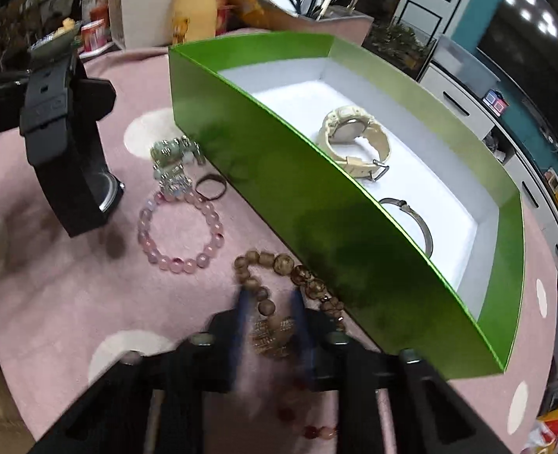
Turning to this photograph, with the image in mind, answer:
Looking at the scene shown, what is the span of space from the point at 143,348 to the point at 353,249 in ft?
0.39

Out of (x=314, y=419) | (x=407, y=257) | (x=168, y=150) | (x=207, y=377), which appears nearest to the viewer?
(x=207, y=377)

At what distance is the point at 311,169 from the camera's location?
97 millimetres

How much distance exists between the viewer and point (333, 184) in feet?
0.30

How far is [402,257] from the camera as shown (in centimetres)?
8.2

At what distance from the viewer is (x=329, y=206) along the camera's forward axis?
10.0 centimetres

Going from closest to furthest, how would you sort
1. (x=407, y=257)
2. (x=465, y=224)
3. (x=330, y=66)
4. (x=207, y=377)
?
(x=207, y=377) → (x=407, y=257) → (x=465, y=224) → (x=330, y=66)

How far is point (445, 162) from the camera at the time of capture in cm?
21.2

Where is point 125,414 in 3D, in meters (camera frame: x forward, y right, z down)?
(0.038, -0.039, 0.049)

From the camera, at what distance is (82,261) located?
11.4 cm

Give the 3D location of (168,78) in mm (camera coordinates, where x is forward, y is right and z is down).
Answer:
(226, -130, -179)

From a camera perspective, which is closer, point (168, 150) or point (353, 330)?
point (353, 330)

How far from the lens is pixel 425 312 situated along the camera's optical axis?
0.08 m

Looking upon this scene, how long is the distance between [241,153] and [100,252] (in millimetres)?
108

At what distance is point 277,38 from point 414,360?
25.9cm

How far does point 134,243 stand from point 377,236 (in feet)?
0.44

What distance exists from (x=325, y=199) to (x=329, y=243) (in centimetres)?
2.5

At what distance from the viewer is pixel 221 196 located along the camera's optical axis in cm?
15.8

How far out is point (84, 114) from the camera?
0.07 metres

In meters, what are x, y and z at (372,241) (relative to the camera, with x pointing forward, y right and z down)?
(0.091, 0.037, 0.006)

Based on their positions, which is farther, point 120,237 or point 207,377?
point 120,237

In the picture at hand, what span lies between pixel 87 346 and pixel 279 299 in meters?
0.12

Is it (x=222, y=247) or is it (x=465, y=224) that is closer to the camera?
(x=222, y=247)
